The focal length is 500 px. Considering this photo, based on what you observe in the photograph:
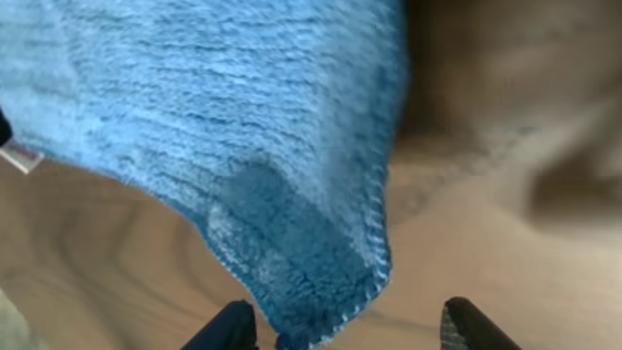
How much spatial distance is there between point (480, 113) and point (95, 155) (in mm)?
174

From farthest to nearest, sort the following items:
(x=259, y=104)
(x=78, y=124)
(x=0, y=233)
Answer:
(x=0, y=233)
(x=78, y=124)
(x=259, y=104)

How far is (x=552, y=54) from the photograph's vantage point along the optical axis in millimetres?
79

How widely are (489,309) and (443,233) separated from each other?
0.079 ft

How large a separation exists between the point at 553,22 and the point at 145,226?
216 mm

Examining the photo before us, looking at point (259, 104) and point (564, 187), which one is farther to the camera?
point (259, 104)

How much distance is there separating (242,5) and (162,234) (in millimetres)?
151

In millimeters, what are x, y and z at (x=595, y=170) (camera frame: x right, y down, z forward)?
(51, -1, 85)

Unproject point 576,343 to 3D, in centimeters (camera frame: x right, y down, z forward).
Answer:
(6.0, 3.8, 11.0)

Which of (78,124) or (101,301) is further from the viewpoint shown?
(101,301)

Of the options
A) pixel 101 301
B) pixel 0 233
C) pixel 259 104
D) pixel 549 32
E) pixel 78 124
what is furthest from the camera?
pixel 0 233

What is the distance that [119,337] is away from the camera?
44.9 centimetres

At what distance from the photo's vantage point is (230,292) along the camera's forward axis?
226 mm

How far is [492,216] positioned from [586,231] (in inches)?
0.75

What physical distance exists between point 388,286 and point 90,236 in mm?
243

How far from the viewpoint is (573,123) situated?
8.2cm

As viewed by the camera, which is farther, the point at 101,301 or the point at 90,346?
the point at 90,346

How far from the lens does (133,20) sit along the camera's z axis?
0.485ft

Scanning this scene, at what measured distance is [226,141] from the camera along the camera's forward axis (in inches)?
5.73

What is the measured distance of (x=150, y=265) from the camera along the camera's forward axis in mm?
280

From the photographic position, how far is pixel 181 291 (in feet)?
0.885

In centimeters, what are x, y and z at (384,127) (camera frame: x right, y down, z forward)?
(1.5, -1.0, 10.0)

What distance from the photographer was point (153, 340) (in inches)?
14.53
